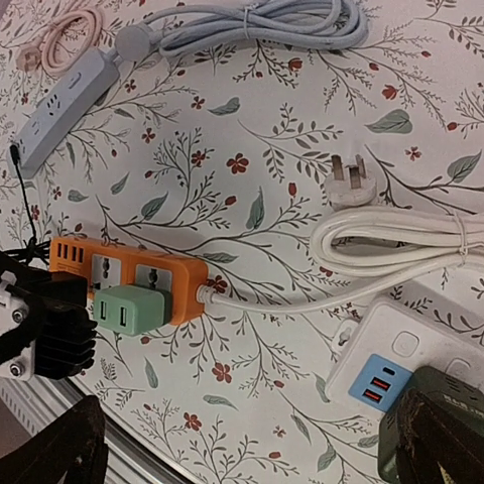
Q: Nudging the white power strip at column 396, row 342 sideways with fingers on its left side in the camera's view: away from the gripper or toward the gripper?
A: Away from the gripper
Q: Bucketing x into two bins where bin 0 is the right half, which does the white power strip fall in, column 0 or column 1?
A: Column 0
